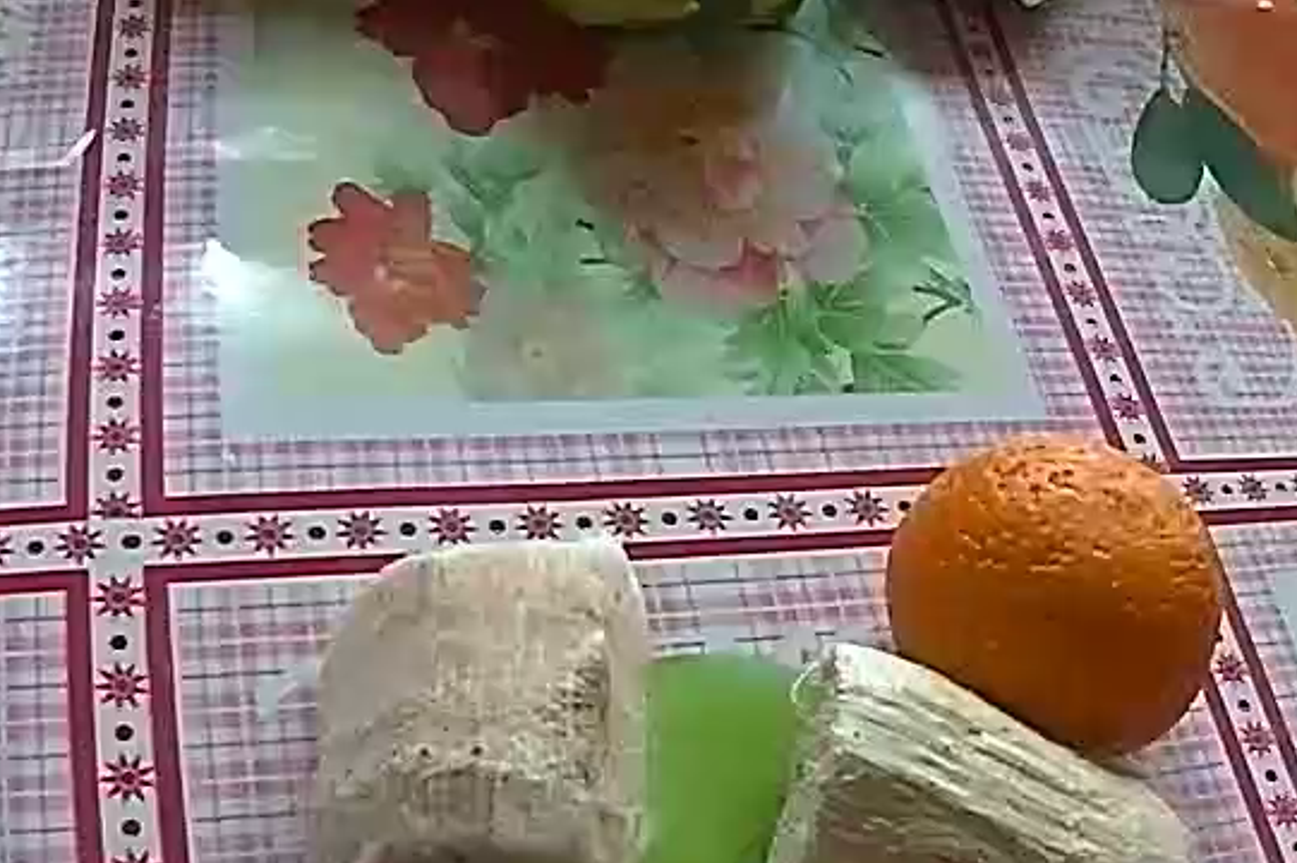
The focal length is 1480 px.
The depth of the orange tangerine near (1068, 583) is 0.140 metres.
